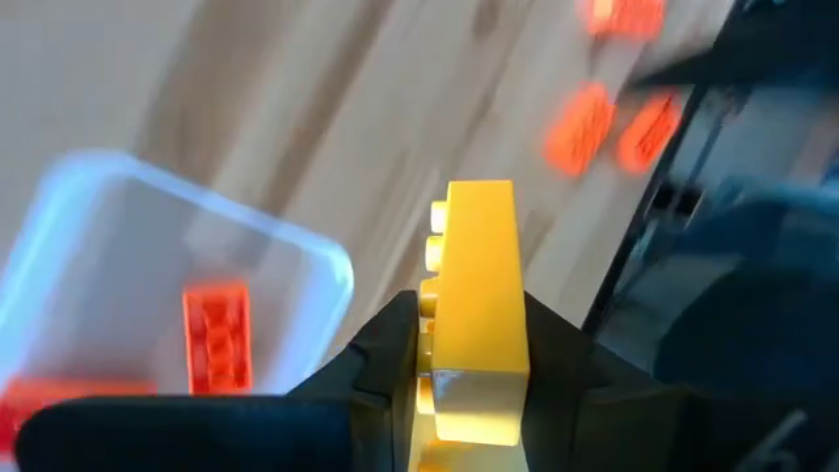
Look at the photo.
Question: To pick up the studded orange-yellow block seen at (x=473, y=295), how wide is it across? Answer in a sentence.
Answer: The breadth of the studded orange-yellow block seen at (x=473, y=295) is about 1.8 cm.

Question: Whats the length of the studded orange-yellow block seen at (x=473, y=295)
Answer in a sentence.
Answer: The object referred to as the studded orange-yellow block seen at (x=473, y=295) is roughly 6.7 cm long.

Question: Please report the distance between the lens and the studded orange-yellow block seen at (x=473, y=295). Answer in a sentence.
Answer: The studded orange-yellow block seen at (x=473, y=295) lies at roughly 9.0 cm from the camera.

